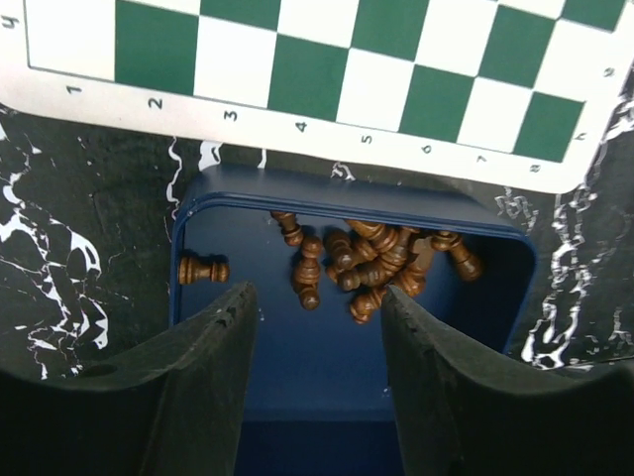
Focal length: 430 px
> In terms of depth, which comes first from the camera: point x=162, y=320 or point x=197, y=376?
point x=197, y=376
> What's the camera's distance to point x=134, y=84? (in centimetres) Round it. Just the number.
21
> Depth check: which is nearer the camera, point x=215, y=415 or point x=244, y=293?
point x=215, y=415
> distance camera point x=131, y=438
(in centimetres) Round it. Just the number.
5
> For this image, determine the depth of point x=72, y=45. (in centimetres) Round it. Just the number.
20
